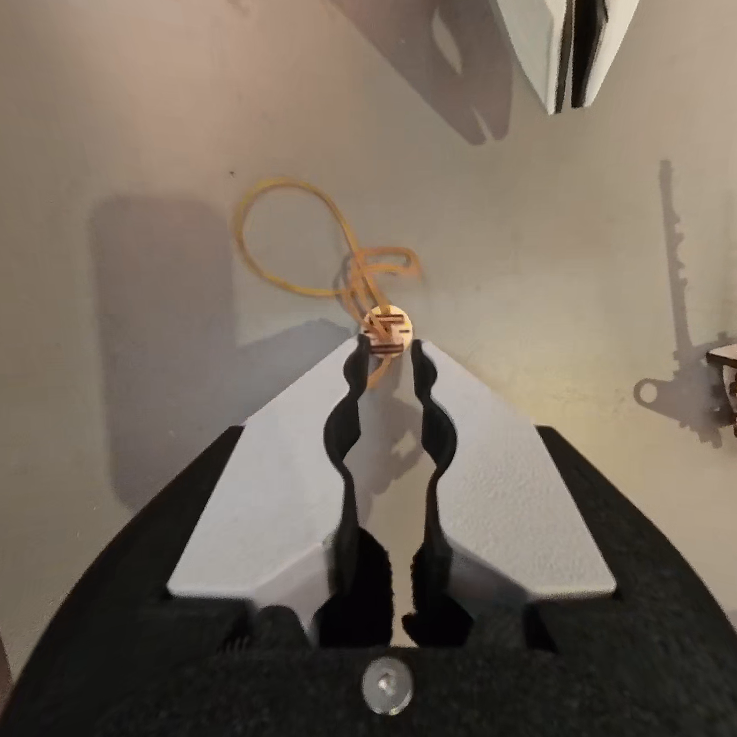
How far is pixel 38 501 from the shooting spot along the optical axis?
0.180m

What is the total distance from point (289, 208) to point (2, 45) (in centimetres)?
11.7

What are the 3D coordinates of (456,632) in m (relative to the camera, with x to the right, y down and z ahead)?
(0.038, 0.113, 0.177)

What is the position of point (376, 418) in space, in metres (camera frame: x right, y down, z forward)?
(0.005, 0.021, 0.177)

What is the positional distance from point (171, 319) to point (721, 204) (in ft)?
0.742

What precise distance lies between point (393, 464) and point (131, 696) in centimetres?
13.1

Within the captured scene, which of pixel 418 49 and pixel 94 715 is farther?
pixel 418 49

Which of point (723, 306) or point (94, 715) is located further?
point (723, 306)

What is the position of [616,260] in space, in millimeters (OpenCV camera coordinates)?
(102, -43, 172)

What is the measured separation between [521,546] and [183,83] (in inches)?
7.68

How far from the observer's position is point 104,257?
0.176 meters

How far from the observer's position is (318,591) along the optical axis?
0.070 meters

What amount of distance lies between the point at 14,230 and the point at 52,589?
0.142 m

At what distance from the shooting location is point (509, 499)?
7.5 centimetres

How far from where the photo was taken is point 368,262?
174 mm

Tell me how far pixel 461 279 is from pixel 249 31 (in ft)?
0.399

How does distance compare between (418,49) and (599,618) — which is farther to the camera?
(418,49)

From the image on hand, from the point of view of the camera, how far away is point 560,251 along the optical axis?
17.3cm

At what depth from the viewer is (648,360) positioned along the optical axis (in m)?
0.174

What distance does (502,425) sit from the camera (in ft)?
0.305

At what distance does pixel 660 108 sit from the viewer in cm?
16.9
